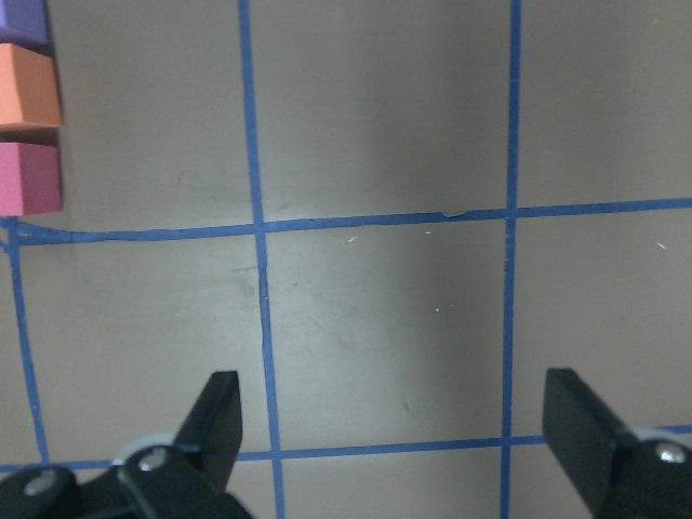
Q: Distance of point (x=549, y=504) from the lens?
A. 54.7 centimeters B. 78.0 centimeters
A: A. 54.7 centimeters
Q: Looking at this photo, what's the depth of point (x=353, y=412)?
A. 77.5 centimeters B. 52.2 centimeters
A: B. 52.2 centimeters
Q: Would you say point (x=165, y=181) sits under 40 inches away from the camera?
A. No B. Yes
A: B. Yes
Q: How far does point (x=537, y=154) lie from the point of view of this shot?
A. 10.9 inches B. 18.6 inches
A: B. 18.6 inches
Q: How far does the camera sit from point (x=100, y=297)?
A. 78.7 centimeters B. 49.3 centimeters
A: B. 49.3 centimeters
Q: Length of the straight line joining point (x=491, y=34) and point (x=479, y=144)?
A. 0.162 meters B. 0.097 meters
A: B. 0.097 meters
